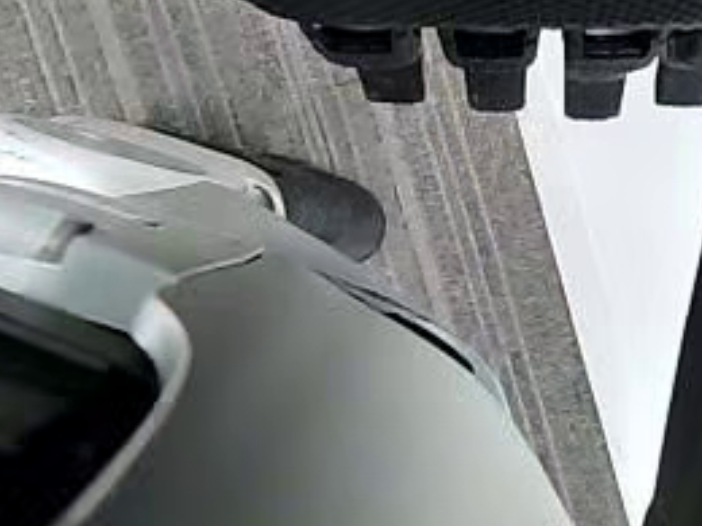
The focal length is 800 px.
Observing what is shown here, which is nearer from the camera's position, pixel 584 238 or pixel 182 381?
pixel 182 381

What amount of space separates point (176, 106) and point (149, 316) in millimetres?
491

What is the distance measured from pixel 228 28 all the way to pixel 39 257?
46.8 centimetres

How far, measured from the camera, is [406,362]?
11.4cm

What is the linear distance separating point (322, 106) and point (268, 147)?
0.156 feet

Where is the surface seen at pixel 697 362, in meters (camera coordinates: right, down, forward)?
(0.028, 0.008, 0.062)

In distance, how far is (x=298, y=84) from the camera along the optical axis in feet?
1.942

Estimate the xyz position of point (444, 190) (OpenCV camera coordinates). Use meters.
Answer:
(0.070, -0.055, 0.610)

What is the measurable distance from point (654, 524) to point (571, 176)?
501 millimetres

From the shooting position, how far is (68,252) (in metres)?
0.146

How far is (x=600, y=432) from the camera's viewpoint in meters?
0.644

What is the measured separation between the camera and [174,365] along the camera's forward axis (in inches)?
3.88

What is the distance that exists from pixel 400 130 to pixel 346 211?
0.276 feet

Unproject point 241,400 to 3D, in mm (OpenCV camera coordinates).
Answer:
(-11, 14, 88)

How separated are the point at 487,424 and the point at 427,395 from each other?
1.1 centimetres

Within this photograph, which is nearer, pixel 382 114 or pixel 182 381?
pixel 182 381

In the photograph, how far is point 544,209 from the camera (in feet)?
2.031

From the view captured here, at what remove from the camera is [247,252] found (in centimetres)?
14.7

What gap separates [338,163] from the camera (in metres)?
0.600

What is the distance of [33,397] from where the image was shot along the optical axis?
0.096 meters
